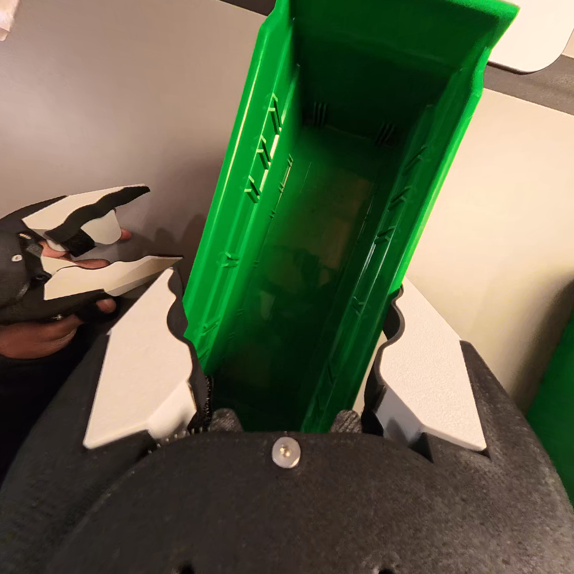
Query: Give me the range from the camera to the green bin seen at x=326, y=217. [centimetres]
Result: 20.1
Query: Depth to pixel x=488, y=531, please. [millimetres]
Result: 41
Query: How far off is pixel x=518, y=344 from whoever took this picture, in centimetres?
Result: 25.9
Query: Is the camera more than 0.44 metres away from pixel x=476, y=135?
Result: no
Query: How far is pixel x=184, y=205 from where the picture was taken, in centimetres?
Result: 28.0
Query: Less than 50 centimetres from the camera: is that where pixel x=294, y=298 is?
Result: yes
